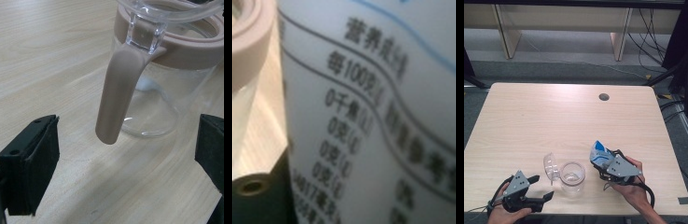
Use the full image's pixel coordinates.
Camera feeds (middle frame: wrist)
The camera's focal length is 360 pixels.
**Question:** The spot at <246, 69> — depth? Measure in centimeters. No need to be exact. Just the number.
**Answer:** 11

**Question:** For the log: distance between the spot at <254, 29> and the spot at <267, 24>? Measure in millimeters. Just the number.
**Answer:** 6

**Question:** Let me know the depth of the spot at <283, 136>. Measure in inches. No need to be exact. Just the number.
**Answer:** 8

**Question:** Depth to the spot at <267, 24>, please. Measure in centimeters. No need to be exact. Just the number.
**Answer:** 12

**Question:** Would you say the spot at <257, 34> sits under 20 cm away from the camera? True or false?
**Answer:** true

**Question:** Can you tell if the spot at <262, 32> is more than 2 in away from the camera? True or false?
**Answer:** true

